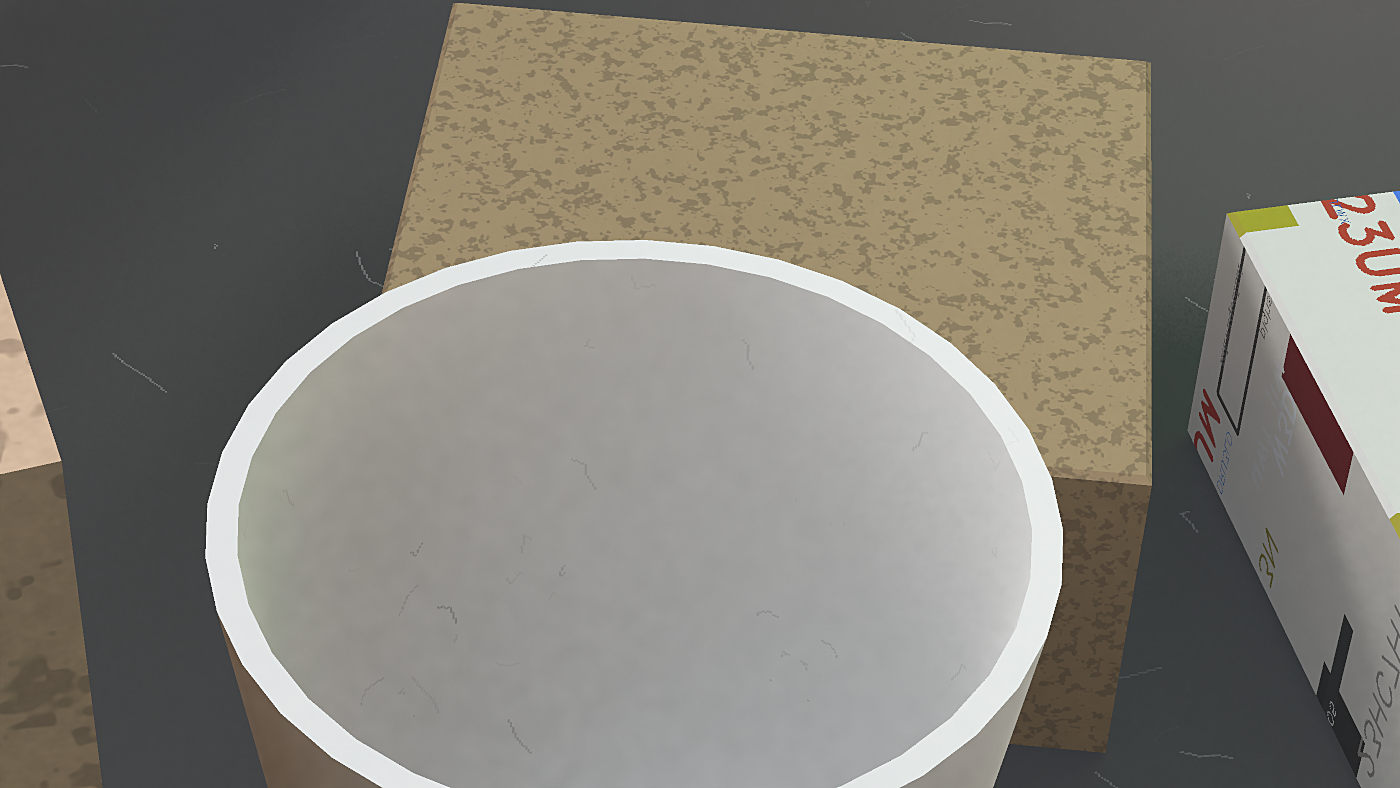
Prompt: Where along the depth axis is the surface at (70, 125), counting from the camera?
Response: 523 millimetres.

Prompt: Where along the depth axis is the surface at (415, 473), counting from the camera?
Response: 368 millimetres.

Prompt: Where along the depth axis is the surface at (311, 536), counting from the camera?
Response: 356 millimetres.

